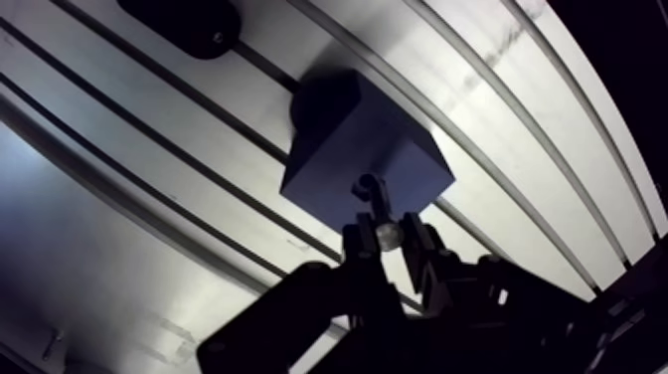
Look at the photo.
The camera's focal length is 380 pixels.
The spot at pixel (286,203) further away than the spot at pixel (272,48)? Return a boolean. true
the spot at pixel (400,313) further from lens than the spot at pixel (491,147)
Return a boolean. false
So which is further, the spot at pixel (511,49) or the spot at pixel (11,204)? the spot at pixel (11,204)
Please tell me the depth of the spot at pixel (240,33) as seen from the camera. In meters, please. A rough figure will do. 0.24 m
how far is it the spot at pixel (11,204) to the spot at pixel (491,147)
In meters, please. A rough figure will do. 0.47 m
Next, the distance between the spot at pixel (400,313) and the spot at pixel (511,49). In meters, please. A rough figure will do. 0.22 m
